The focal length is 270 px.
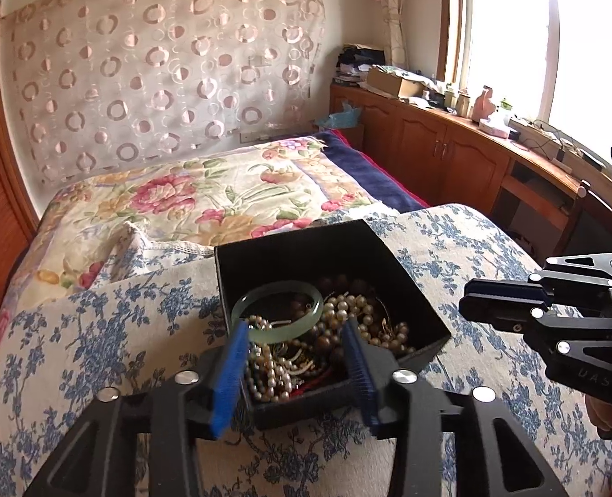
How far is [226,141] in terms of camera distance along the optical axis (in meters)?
1.87

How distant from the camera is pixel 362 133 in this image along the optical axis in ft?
5.80

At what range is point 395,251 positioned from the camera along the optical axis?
29.0 cm

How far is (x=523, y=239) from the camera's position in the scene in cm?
125.0

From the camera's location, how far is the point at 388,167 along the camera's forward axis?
5.542ft

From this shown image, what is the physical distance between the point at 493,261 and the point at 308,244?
24.1 cm

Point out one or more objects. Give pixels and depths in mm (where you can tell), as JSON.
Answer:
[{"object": "black open box", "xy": [296, 245], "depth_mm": 220}, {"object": "pink-flowered quilt", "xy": [207, 203], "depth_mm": 881}, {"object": "pale green bangle", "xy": [278, 312]}, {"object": "blue-flowered cover", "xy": [126, 336], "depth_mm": 192}]

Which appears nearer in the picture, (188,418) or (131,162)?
(188,418)

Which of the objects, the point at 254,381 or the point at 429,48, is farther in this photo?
the point at 429,48

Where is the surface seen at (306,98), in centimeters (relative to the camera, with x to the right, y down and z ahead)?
(1.2, -115.1, 188.3)

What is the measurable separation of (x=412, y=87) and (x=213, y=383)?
5.990 ft

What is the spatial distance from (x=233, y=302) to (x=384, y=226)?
0.20 metres

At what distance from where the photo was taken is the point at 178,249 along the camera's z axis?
66.7 cm

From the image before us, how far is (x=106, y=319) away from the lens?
20.2cm

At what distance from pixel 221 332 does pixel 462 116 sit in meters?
1.72

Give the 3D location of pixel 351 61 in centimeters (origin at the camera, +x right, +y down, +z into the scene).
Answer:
(35.2, -141.6, 170.9)

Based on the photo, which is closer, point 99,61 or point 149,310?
point 149,310

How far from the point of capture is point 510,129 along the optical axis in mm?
1065
